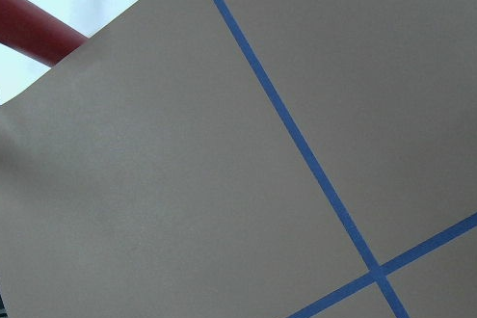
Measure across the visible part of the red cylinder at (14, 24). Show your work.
Physical size ~ 6.0 cm
Edges: (3, 43), (29, 2)
Apparent size = sqrt((29 - 3)**2 + (43 - 2)**2) = 49 px
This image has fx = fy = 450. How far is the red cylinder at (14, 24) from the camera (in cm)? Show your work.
Depth = focal length * physical size / apparent size = 450 * 6.0 / 49 = 55.1 cm
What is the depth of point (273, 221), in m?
0.441
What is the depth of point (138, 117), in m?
0.504
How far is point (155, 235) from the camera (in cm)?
47.9
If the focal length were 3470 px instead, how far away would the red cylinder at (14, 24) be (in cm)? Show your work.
Depth = focal length * physical size / apparent size = 3470 * 6.0 / 49 = 424.9 cm
